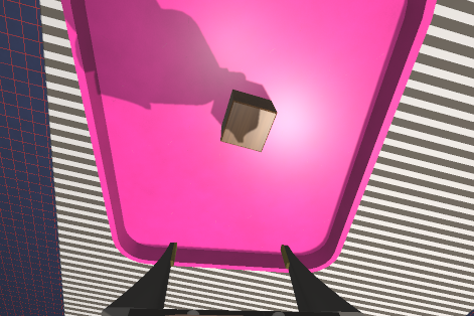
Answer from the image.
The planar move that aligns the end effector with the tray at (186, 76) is one inch left and three inches up.
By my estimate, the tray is nine inches from the camera.
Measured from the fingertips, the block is four inches away.
